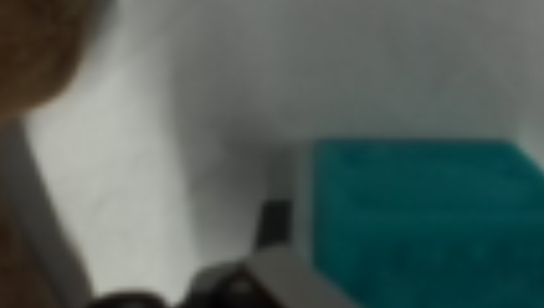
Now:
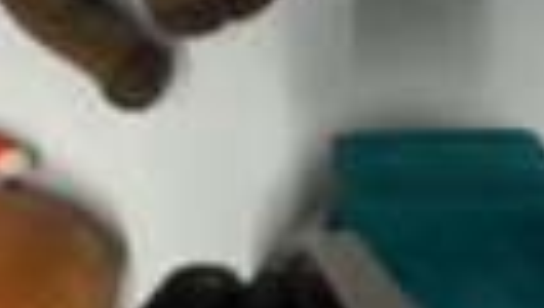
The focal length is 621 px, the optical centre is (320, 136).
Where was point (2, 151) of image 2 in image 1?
out of view
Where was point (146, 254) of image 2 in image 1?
out of view
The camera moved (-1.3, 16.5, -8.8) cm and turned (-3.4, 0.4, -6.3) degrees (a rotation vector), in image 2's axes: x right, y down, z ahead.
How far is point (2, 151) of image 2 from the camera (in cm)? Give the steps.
In image 1: out of view, so can't triangulate
Depth by eye ≈ 29.7 cm
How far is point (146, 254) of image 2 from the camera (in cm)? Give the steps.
In image 1: out of view, so can't triangulate
Depth by eye ≈ 32.9 cm
